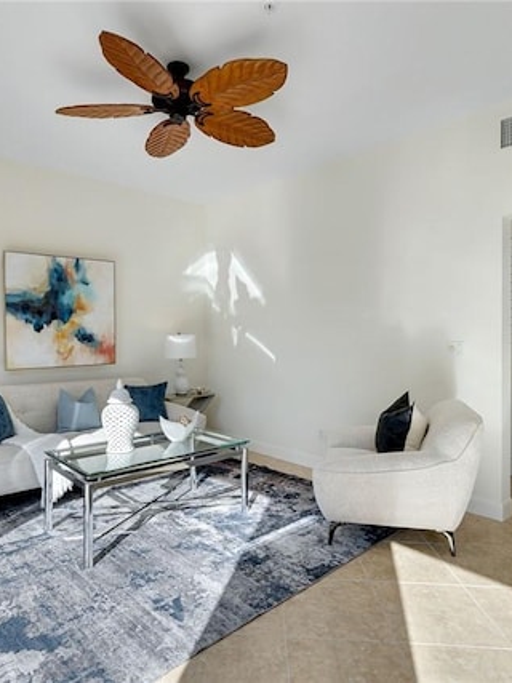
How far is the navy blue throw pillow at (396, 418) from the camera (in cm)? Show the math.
Opposite edges: (406, 391), (397, 451)
Physical size: about 37.9 cm
Apparent size = sqrt((406 - 397)^2 + (451 - 391)^2) = 61 px
Focal length: about 480 px
Distance from the camera = focal length * physical size / apparent size = 480 * 37.9 / 61 = 298.2 cm
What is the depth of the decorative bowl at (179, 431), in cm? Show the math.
Opposite edges: (159, 425), (195, 429)
Physical size: about 25.2 cm
Apparent size = sqrt((195 - 159)^2 + (429 - 425)^2) = 36 px
Distance from the camera = focal length * physical size / apparent size = 480 * 25.2 / 36 = 336.0 cm
